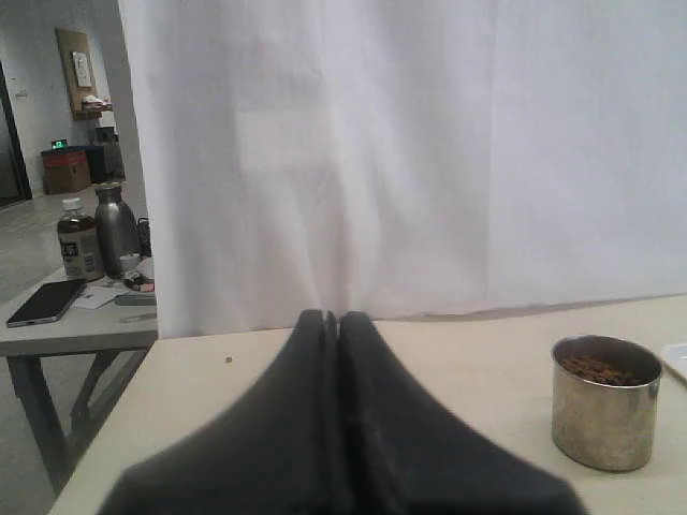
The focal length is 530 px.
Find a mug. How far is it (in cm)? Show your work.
Pixel: (603, 420)
Edges: (593, 467), (609, 336)
Size in pixels = √((609 - 593)² + (467 - 336)²) = 132 px
Physical size ≈ 11.2 cm
Distance from the camera = focal length · physical size / size in pixels = 530 · 11.2 / 132 = 45.0 cm
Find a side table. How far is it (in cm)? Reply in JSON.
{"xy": [64, 323], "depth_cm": 81.8}
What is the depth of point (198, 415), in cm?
54.5
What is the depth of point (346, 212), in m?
0.666
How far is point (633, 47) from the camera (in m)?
0.631
